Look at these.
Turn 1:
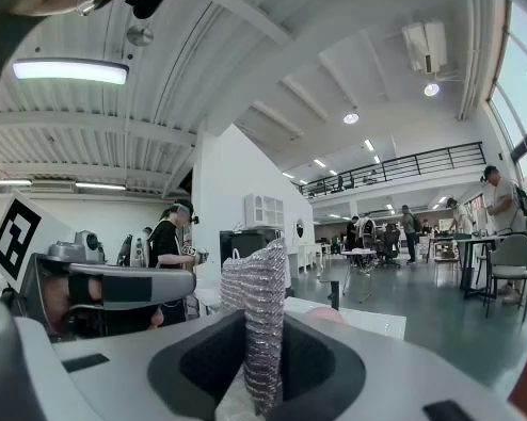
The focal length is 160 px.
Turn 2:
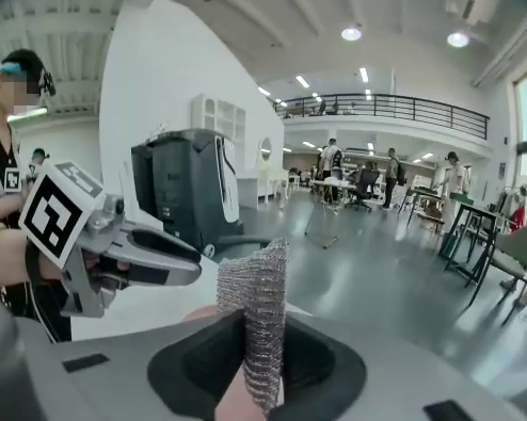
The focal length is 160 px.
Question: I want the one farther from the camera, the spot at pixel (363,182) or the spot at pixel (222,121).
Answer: I think the spot at pixel (363,182).

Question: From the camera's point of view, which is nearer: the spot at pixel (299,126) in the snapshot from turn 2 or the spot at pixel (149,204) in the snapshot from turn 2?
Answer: The nearer one is the spot at pixel (149,204) in the snapshot from turn 2.

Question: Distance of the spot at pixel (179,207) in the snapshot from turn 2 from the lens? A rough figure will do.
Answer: It's about 1.1 m away.

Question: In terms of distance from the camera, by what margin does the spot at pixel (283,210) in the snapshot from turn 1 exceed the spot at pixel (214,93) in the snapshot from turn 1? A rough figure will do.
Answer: Estimated 2.2 m.

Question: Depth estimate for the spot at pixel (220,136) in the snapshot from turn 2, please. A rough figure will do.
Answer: Depth: 1.3 m.

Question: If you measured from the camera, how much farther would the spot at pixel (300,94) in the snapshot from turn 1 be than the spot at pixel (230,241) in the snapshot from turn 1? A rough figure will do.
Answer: About 2.9 m further away.

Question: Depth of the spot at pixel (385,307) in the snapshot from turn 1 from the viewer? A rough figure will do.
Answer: It's 1.4 m away.

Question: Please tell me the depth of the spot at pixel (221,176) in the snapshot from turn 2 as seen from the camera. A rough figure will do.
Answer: Somewhere near 1.3 m.

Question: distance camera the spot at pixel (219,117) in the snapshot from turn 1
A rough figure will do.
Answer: 1.8 m.

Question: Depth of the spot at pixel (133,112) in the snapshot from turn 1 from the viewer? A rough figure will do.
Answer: I'd say 1.6 m.

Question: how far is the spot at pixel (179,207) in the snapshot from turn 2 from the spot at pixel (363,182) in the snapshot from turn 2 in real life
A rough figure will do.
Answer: Roughly 3.6 m.

